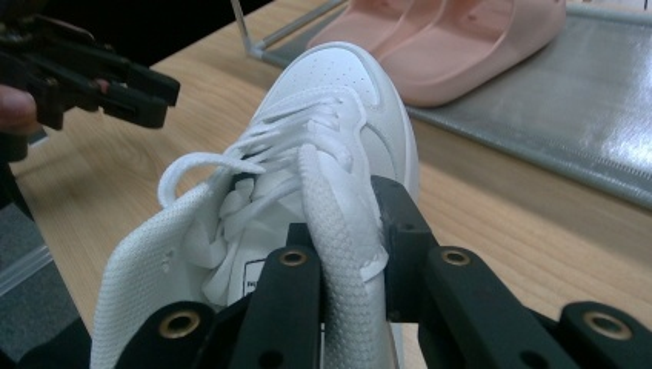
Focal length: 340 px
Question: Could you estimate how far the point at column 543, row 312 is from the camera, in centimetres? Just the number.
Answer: 18.8

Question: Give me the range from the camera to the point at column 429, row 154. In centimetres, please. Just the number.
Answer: 28.0

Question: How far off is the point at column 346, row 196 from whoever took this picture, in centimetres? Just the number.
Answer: 8.7

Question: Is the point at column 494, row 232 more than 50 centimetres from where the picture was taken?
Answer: Nope.

